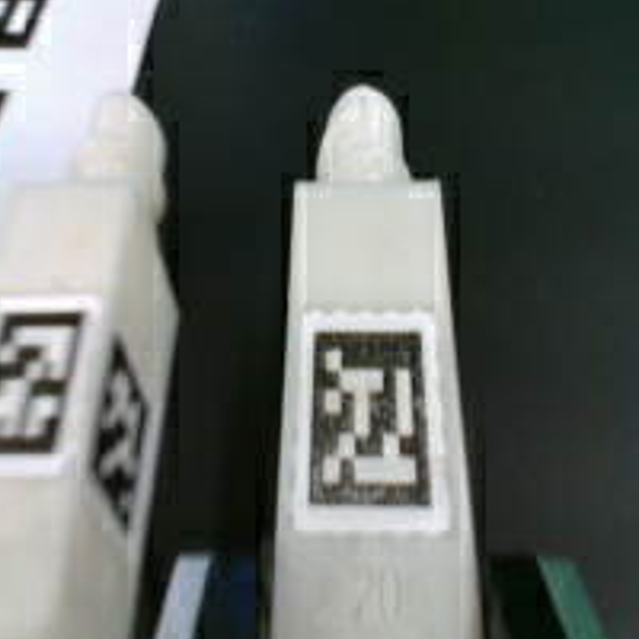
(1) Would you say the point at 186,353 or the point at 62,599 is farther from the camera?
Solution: The point at 186,353
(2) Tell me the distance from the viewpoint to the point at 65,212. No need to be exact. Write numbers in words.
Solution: One hundred twenty-two millimetres
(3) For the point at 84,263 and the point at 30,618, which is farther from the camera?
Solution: The point at 84,263
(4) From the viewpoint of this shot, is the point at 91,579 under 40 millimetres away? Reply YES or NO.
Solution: NO
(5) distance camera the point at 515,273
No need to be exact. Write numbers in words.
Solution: One hundred forty millimetres
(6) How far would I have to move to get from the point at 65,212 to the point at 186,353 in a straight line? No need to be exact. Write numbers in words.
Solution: Thirty-six millimetres
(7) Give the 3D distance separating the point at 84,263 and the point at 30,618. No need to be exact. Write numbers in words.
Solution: Forty-five millimetres
